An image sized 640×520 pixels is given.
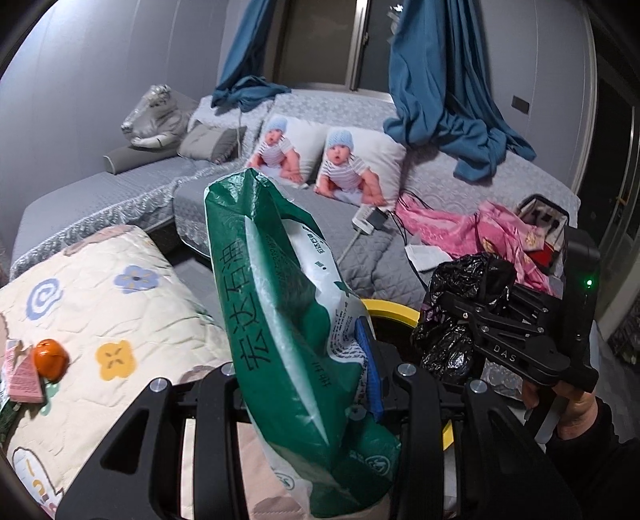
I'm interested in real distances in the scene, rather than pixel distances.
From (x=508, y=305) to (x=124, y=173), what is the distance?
189.9 centimetres

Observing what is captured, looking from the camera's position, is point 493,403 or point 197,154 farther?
point 197,154

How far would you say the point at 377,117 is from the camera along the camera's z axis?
1105 mm

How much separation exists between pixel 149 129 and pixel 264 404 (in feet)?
6.592

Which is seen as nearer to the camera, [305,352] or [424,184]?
[305,352]

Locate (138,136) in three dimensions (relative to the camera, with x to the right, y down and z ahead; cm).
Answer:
(-131.1, -88.8, 123.5)

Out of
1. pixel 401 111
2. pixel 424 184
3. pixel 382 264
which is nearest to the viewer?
pixel 382 264

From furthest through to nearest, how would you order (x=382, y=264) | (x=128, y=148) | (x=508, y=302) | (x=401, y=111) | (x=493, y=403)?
(x=128, y=148), (x=401, y=111), (x=382, y=264), (x=508, y=302), (x=493, y=403)

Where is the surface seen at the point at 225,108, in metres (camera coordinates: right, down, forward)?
(-0.695, -1.111, 1.452)

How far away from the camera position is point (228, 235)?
8.7 centimetres

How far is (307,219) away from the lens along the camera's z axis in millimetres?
130

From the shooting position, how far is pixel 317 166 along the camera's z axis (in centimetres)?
116.0

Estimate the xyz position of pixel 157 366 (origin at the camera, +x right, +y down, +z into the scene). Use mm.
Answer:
(-183, 119, 213)

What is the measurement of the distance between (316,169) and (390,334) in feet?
3.172

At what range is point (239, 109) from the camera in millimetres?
1416

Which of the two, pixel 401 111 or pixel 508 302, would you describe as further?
pixel 401 111

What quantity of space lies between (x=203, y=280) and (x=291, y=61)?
1826 millimetres

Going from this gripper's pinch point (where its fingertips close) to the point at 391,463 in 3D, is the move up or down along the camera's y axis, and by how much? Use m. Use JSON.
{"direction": "down", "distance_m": 0.031}

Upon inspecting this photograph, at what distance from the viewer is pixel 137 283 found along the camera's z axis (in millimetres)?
305

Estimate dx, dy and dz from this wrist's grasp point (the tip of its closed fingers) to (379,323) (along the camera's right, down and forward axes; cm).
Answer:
(10.1, 7.4, 27.1)

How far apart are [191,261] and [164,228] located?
24.3cm

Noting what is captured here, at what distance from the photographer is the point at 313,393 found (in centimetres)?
6.2

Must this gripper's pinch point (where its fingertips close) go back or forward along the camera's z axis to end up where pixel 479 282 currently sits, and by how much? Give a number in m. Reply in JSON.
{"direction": "forward", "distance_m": 0.055}

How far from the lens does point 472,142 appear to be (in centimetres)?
88.7

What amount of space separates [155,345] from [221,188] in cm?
24.4

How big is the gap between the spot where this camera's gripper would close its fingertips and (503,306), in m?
0.181

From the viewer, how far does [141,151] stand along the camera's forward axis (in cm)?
127.6
